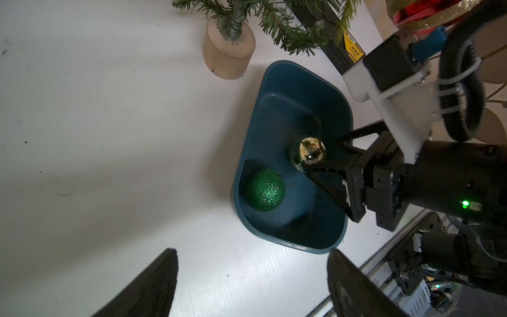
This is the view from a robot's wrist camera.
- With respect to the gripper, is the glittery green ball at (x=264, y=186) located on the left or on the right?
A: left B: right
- B: right
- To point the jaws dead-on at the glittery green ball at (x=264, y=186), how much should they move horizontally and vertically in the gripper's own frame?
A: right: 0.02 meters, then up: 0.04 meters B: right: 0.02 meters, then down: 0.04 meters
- B: right: 0.02 meters, then down: 0.04 meters
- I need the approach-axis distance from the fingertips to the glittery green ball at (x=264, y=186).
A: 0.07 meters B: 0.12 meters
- B: 0.12 meters
